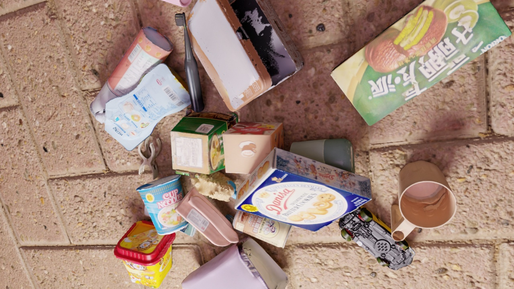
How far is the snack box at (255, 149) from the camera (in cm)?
70.0
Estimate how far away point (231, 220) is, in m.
0.805
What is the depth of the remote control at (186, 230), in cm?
86.0
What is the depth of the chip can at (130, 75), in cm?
74.9
